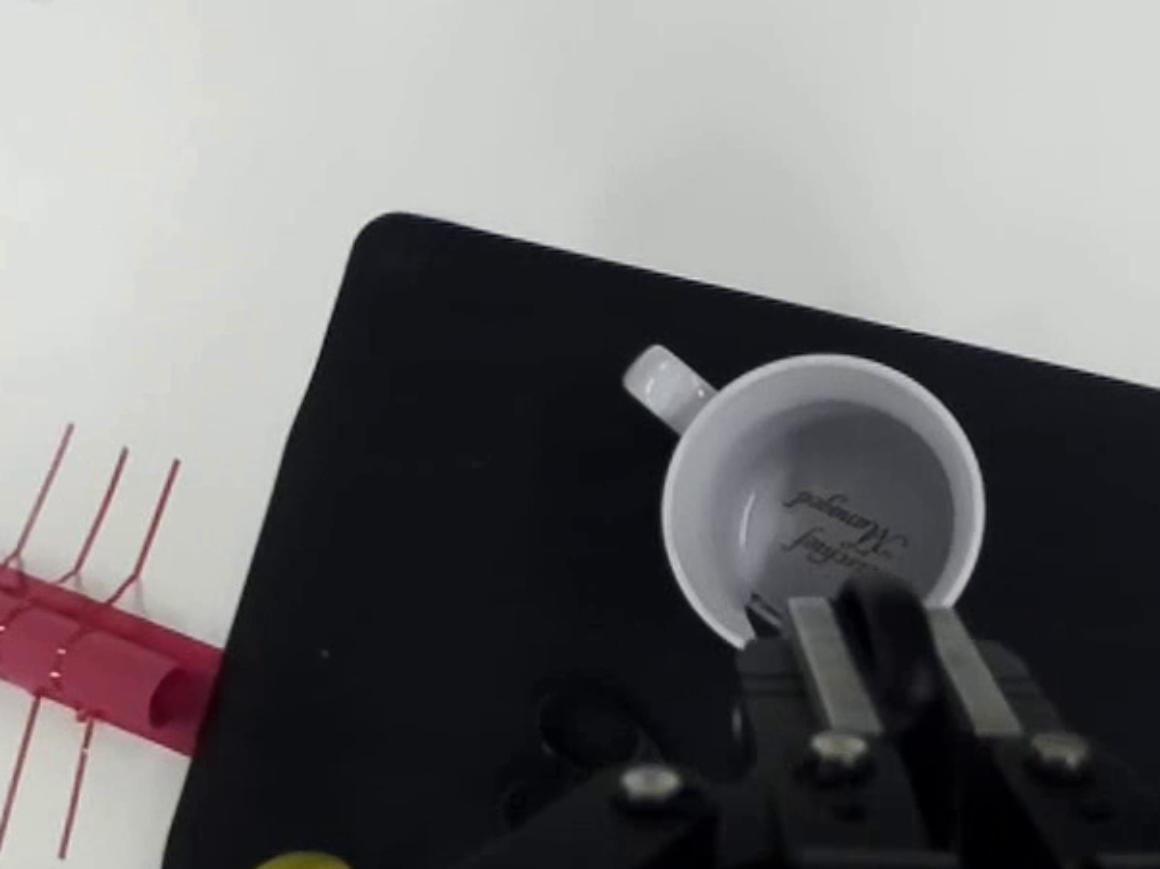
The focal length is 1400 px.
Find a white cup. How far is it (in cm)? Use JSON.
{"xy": [827, 480], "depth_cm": 47.5}
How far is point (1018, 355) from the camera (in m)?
0.472
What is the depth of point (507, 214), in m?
0.530
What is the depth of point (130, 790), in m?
0.546
